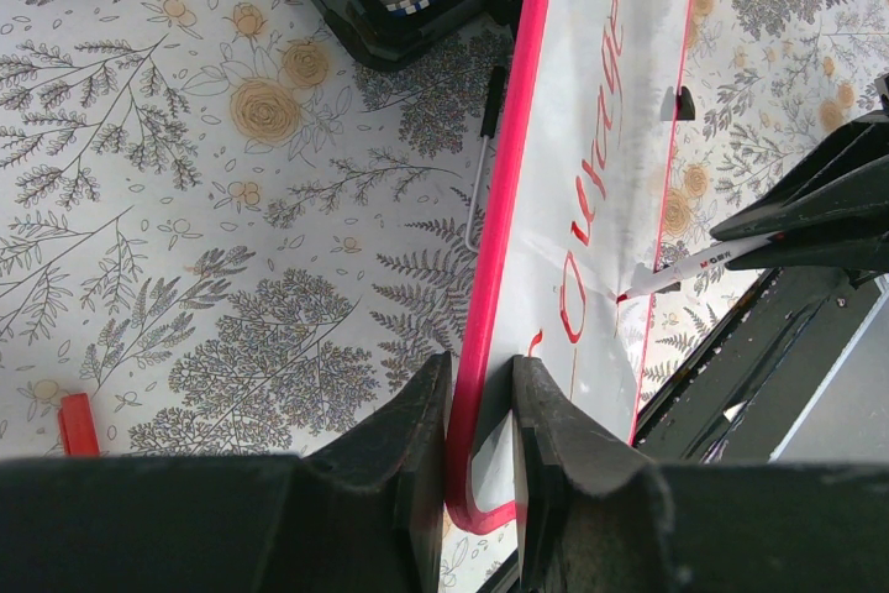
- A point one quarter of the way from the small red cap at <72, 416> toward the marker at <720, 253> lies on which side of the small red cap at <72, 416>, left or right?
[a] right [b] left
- a
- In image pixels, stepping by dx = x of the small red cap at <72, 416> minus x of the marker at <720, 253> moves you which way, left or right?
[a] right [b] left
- b
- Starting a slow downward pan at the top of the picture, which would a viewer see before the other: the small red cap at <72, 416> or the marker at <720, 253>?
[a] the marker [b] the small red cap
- a
